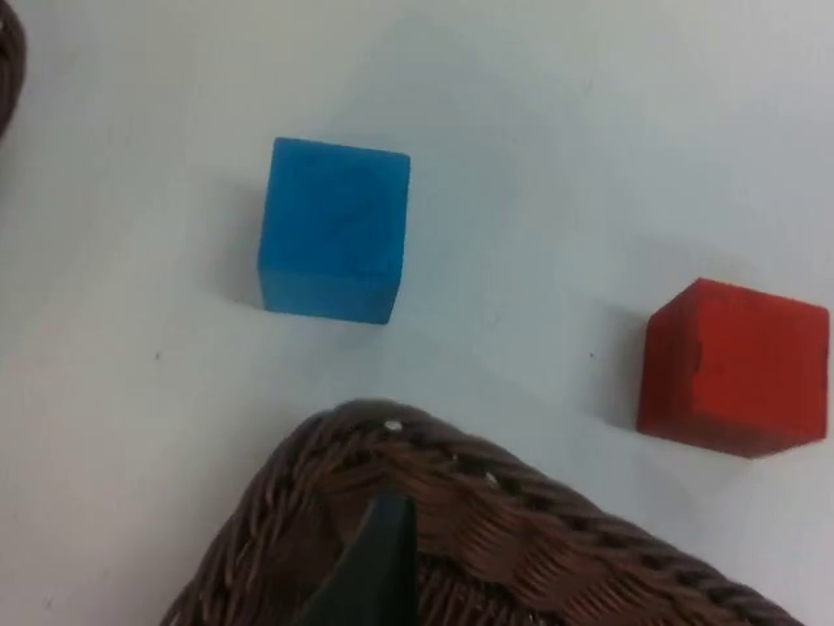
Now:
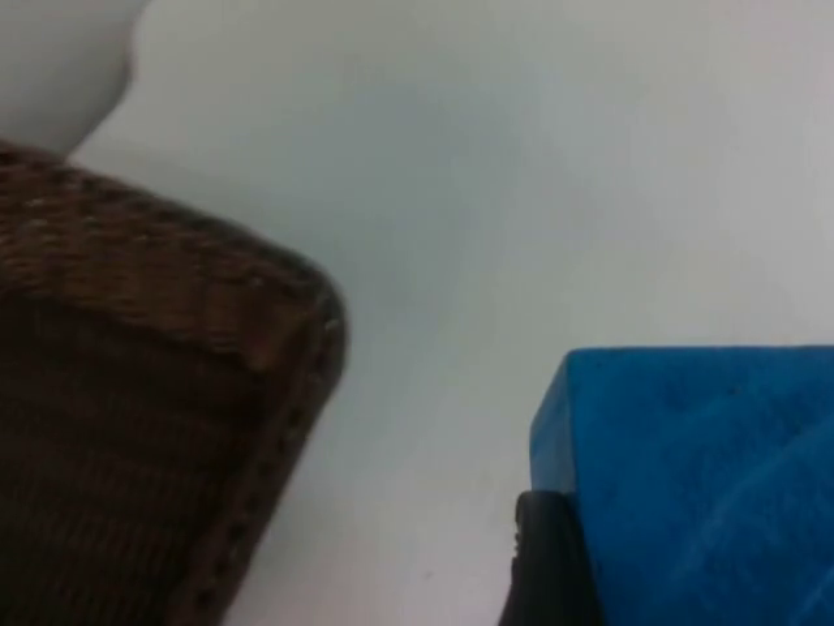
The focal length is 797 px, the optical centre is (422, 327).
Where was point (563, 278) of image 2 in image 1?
[343, 45]
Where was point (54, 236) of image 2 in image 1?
out of view
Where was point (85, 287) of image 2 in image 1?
out of view
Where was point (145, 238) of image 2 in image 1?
out of view
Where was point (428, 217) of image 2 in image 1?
out of view
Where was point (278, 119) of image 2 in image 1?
out of view
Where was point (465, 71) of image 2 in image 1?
out of view
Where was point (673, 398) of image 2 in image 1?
moved
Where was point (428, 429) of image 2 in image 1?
[184, 205]
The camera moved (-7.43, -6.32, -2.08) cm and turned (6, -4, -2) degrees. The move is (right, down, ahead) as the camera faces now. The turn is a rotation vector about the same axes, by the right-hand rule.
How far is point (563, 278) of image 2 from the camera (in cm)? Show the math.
Match in image 1: (343, 45)
Lens distortion: small
Without the rotation = (343, 45) rotated by (-6, 4, 2) degrees = (409, 135)
Parallax in x = 409 - 563 = -154 px
Pixels from centre = 409 - 422 = -13 px
Depth = (focal length * move right - pixels from centre * move ahead) / parallax = (797 * (-7.43) - (-13) * (-2.08)) / (-154) = (-5921.71 - 27.04) / (-154) = -5948.75 / (-154) = 38.6 cm
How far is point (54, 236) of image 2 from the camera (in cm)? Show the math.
Match in image 1: out of view, so can't triangulate
Depth by eye ≈ 31.1 cm
